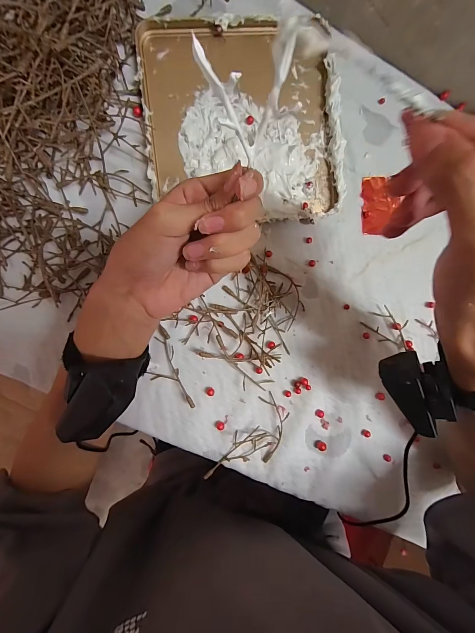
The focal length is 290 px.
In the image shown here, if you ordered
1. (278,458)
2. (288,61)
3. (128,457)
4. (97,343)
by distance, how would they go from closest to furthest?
(288,61), (97,343), (278,458), (128,457)

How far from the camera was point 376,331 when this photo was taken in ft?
1.053

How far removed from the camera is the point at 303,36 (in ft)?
0.941

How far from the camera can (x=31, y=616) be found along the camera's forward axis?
0.632 ft

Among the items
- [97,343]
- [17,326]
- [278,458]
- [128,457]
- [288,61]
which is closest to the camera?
[288,61]

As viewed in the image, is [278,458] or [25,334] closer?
[25,334]

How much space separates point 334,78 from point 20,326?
1.272 ft

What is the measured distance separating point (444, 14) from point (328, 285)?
262mm

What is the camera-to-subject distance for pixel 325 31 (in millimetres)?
286

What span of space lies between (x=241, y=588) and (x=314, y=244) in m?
0.310

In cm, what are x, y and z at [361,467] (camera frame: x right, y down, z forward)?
(14.1, 17.2, 33.3)

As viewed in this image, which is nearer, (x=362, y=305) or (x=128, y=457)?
(x=362, y=305)

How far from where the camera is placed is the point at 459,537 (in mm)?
250

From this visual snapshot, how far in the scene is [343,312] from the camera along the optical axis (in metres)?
0.318

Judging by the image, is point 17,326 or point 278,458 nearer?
point 17,326

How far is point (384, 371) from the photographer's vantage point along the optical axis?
230 millimetres

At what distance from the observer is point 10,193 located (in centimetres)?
25.6

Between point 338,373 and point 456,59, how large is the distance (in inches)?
13.49

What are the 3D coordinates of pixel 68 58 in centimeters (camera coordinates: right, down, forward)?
(-13.8, -21.0, 23.8)

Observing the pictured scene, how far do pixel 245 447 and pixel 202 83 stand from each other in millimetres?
374

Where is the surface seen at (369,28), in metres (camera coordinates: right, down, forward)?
(0.137, -0.298, 0.302)

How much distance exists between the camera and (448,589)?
24.7 centimetres

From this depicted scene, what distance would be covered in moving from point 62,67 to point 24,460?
1.090 ft
